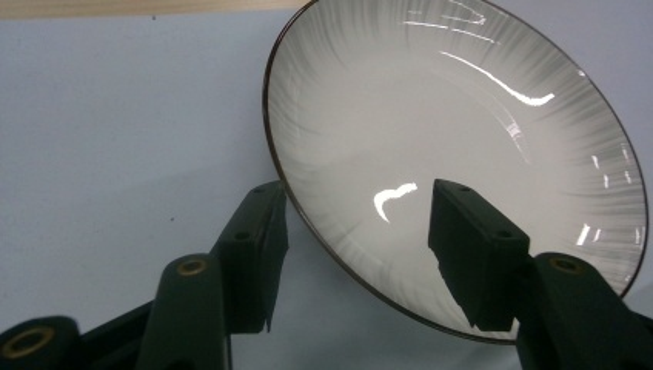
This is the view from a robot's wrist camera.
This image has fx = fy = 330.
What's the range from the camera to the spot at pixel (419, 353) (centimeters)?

about 13 cm

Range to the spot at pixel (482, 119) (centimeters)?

about 19 cm

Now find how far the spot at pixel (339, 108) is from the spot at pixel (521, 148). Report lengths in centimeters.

about 10 cm

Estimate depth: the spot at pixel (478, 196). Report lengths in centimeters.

about 9 cm

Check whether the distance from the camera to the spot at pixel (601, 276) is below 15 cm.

yes

